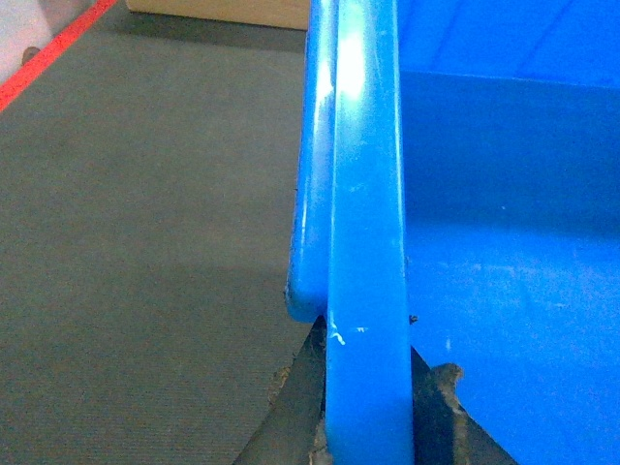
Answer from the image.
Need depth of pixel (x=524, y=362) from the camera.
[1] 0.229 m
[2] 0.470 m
1
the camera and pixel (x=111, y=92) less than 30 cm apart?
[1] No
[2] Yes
1
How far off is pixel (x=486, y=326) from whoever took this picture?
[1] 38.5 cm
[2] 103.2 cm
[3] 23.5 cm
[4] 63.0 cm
3
